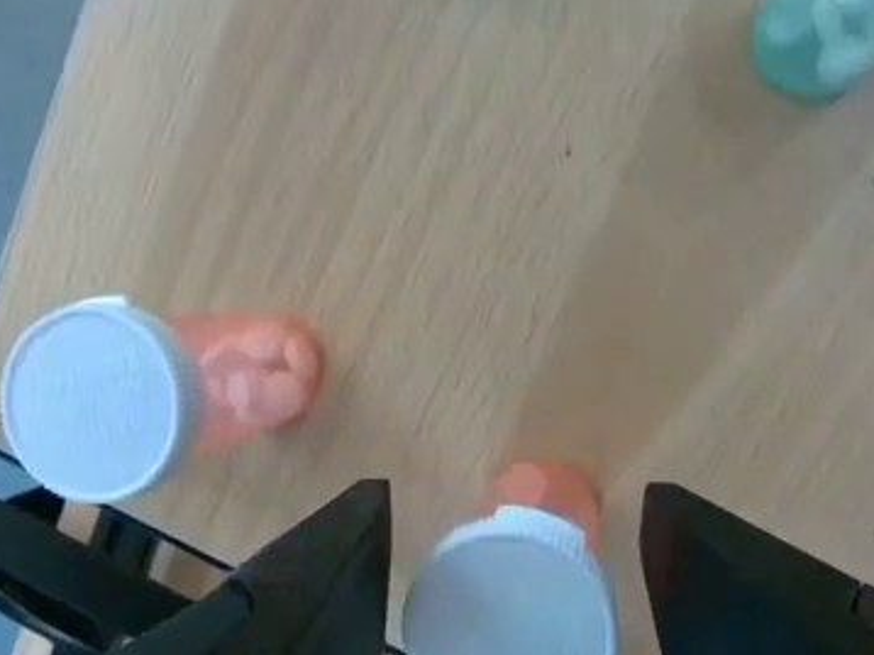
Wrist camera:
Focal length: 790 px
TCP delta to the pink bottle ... 5 millimetres to the left, 2 millimetres down and 17 millimetres back.
